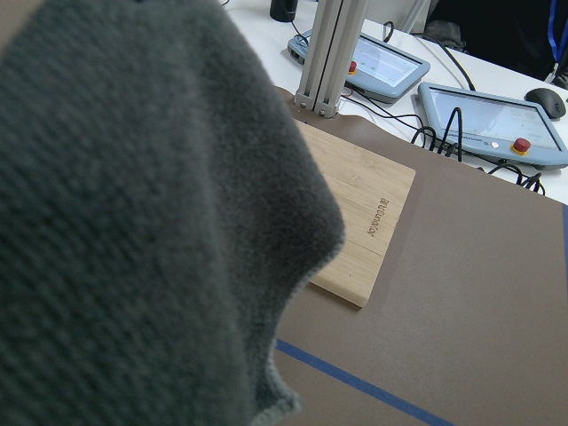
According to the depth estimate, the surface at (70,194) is 8 centimeters from the camera.
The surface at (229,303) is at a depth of 10 centimeters.
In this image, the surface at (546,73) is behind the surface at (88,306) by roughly 118 centimeters.
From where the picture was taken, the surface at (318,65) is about 59 centimeters away.
